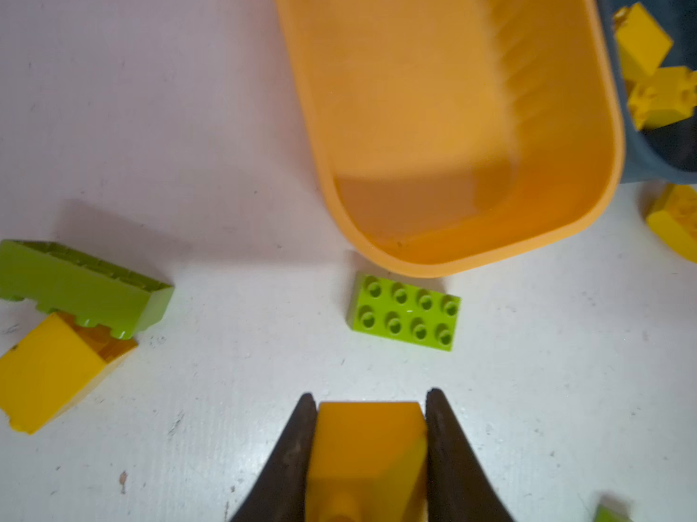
Prompt: From the camera's perspective, is 'to the left of the yellow lego at (59, 362)' a wrong description of where the green lego at (397, 311) is? Return JSON.
Response: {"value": "yes"}

Prompt: If we want the yellow lego at (59, 362) and the yellow plastic brick at (369, 448) less likely to touch, which way should the yellow lego at (59, 362) be nudged sideways in the picture, right or left? Return JSON.
Response: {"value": "left"}

